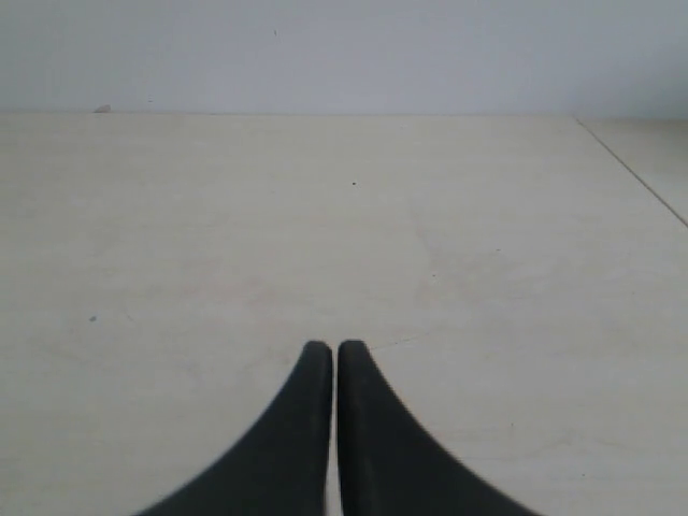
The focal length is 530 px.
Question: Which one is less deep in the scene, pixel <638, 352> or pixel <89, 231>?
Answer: Pixel <638, 352>

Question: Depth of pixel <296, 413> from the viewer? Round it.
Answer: About 3 inches

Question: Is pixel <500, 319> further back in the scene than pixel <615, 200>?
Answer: No

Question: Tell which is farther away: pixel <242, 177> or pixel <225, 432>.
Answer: Pixel <242, 177>

